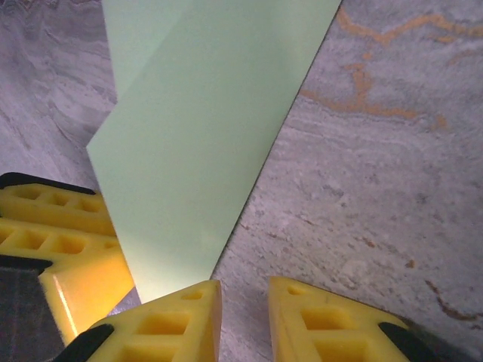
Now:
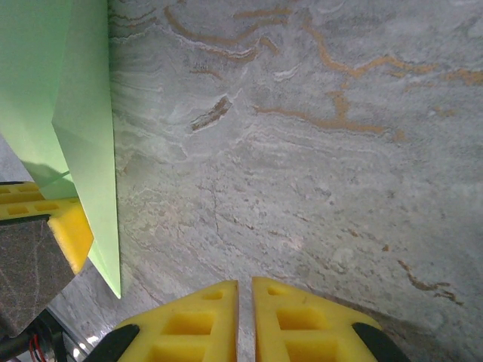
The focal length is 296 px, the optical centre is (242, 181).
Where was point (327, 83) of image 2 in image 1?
[345, 53]
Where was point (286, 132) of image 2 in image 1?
[290, 115]
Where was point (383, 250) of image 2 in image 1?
[406, 266]
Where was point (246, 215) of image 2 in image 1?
[240, 212]
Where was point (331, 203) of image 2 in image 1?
[343, 205]
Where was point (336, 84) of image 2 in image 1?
[356, 54]
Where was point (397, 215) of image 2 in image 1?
[428, 225]
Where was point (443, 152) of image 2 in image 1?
out of view
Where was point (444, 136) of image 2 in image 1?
out of view
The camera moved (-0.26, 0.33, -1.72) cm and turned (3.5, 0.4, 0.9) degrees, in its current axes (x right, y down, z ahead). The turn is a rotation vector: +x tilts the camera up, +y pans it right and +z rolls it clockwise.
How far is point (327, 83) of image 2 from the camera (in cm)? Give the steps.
Same point in image 1: (345, 53)
Lens distortion: small
Corrected for the turn = (345, 53) rotated by (-3.5, -0.4, -0.9) degrees = (338, 73)
Disparity in x = 338 − 327 = 11 px
Pixels from centre = 338 − 242 = 96 px
Depth = (focal length × move right − pixels from centre × move ahead) / disparity = (296 × (-0.26) − 96 × (-1.72)) / 11 = (-76.96 − (-165.12)) / 11 = 88.16 / 11 = 8.0 cm
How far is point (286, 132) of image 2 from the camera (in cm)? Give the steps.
Same point in image 1: (290, 115)
Lens distortion: small
Corrected for the turn = (290, 115) rotated by (-3.5, -0.4, -0.9) degrees = (286, 133)
Disparity in y = 133 − 132 = 1 px, too small to triangulate
Depth by eye ≈ 9.5 cm
